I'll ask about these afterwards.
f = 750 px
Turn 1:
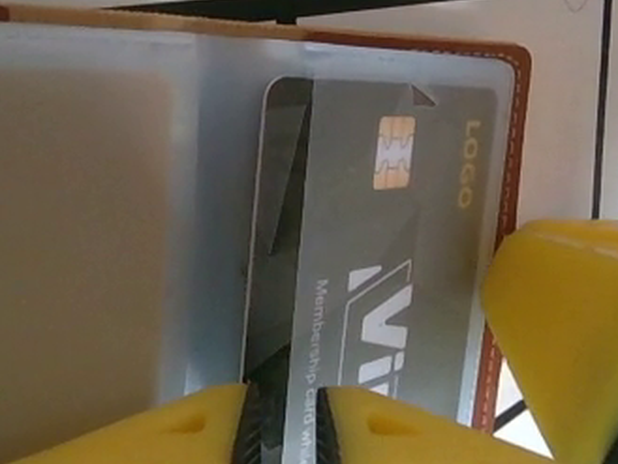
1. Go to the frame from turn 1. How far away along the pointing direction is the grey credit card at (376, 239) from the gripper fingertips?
0.022 m.
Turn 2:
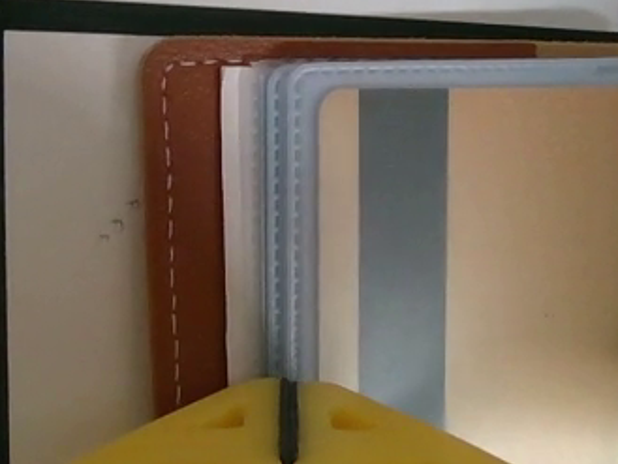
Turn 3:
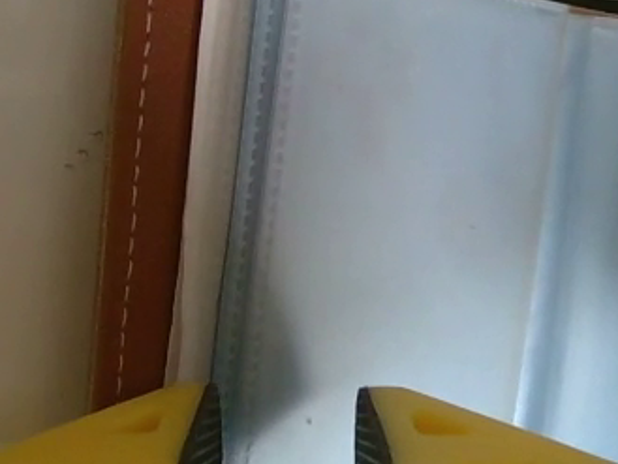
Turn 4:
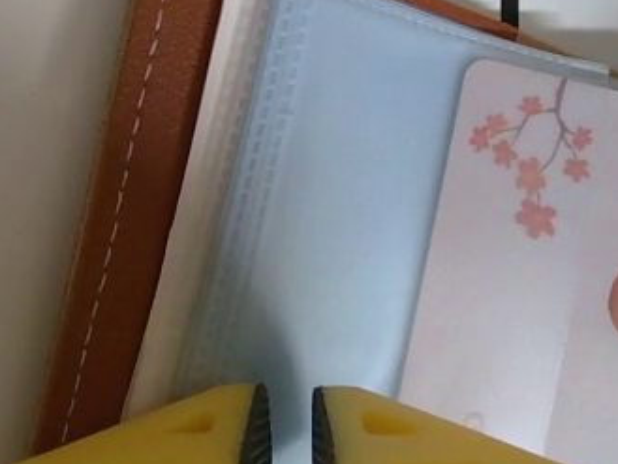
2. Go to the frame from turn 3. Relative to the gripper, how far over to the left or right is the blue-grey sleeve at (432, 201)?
0.021 m right.
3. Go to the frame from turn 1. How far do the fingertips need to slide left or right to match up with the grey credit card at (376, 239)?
0.013 m right.
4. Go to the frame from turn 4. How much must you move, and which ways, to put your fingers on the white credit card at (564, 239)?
0.040 m right; 0.012 m up; 0.023 m forward.
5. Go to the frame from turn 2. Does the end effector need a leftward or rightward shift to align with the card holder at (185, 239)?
Left.
